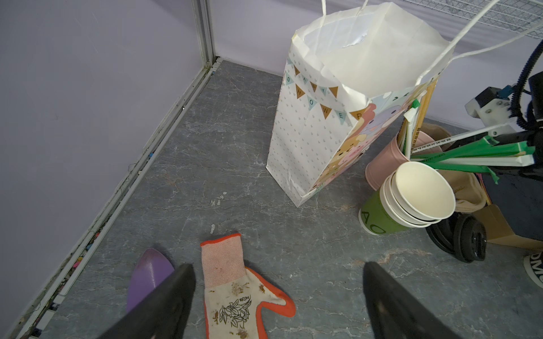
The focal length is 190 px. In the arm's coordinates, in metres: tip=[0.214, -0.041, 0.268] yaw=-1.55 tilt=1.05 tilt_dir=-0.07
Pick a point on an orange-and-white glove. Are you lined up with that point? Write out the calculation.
Orange-and-white glove: pixel (238, 292)
Going straight down, the gripper lands at: (249, 290)
Error right in the image: about -0.017 m
Error up in the image: about -0.003 m
Image right, in the arm's axes = (cos(yaw), sin(yaw)) = (cos(-1.55), sin(-1.55)) = (0.021, -1.000)
Image up, in the arm's axes = (-sin(yaw), cos(yaw)) = (1.000, 0.021)
Move = error right * image right + error up * image up = -0.017 * (0.021, -1.000) + (-0.003) * (1.000, 0.021) = (-0.003, 0.017) m
New position = tip + move = (0.214, -0.041) + (-0.003, 0.017) = (0.211, -0.024) m
Length of the move = sqrt((-0.003)^2 + 0.017^2) = 0.017 m
Lined up (within 0.02 m)? 0.017 < 0.02, so yes
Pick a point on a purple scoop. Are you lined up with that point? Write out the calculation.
Purple scoop: pixel (153, 269)
Going straight down, the gripper lands at: (249, 290)
Error right in the image: about -0.151 m
Error up in the image: about 0.027 m
Image right, in the arm's axes = (cos(yaw), sin(yaw)) = (cos(-1.55), sin(-1.55)) = (0.021, -1.000)
Image up, in the arm's axes = (-sin(yaw), cos(yaw)) = (1.000, 0.021)
Move = error right * image right + error up * image up = -0.151 * (0.021, -1.000) + 0.027 * (1.000, 0.021) = (0.024, 0.152) m
New position = tip + move = (0.214, -0.041) + (0.024, 0.152) = (0.238, 0.111) m
Length of the move = sqrt(0.024^2 + 0.152^2) = 0.154 m
Lined up (within 0.02 m)? 0.154 >= 0.02, so no
